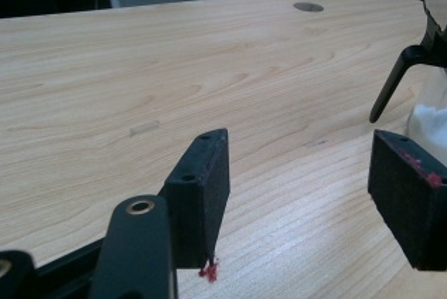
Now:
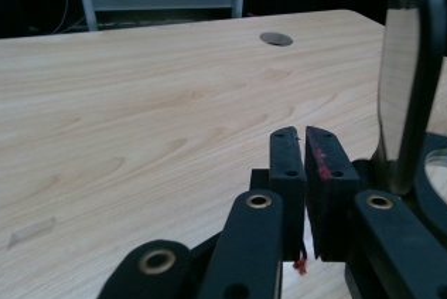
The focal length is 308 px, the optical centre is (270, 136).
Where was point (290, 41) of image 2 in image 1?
[321, 8]
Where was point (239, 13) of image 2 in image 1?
hidden
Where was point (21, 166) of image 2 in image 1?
[122, 90]
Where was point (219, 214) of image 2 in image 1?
[289, 119]
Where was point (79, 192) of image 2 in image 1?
[172, 105]
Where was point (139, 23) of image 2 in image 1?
hidden
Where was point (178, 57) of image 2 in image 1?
[227, 20]
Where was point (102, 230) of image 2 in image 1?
[197, 127]
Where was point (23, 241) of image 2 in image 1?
[139, 133]
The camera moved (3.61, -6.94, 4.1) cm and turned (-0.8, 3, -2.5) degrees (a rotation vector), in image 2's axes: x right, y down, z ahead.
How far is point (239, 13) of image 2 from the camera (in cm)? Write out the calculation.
Match in image 1: hidden, so can't triangulate
Depth by eye ≈ 165.9 cm
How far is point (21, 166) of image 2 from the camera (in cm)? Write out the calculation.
Match in image 1: (122, 90)
Lens distortion: small
Corrected for the turn = (122, 90) rotated by (0.8, -3, 2.5) degrees = (104, 77)
Shift in y = 77 - 166 = -89 px
Pixels from centre = 77 - 136 = -59 px
Depth = (focal length · move down - pixels from centre · move ahead) / shift = (308 · (-6.94) - (-59) · 4.1) / (-89) = (-2137.52 - (-241.9)) / (-89) = -1895.62 / (-89) = 21.3 cm
